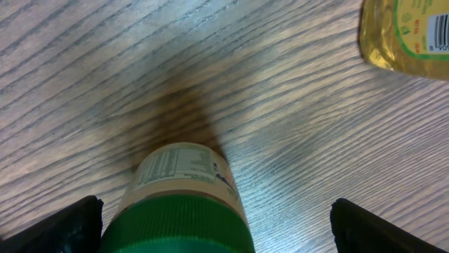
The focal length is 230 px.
Q1. From the camera's view, a person staring at the yellow bottle seen at (404, 24) hears 'look at the green-lidded jar seen at (179, 215)'. Which way do they turn, left or right?
[1] left
[2] right
A1. [1] left

Q2. Trimming the image from the top edge downward, which of the yellow bottle seen at (404, 24) or the green-lidded jar seen at (179, 215) stays visible longer?
[1] the green-lidded jar
[2] the yellow bottle
A2. [1] the green-lidded jar

Q3. Relative to the yellow bottle seen at (404, 24), is a leftward gripper move in the camera view a move away from or toward it?
[1] toward
[2] away from
A3. [2] away from

Q4. If the photo were a map with north at the top, would the green-lidded jar seen at (179, 215) be south of the yellow bottle seen at (404, 24)?
[1] no
[2] yes
A4. [2] yes

Q5. With a depth crop keeping only points farther than some threshold, which of the yellow bottle seen at (404, 24) or the green-lidded jar seen at (179, 215) could be kept while the other is removed?
[1] the yellow bottle
[2] the green-lidded jar
A5. [1] the yellow bottle

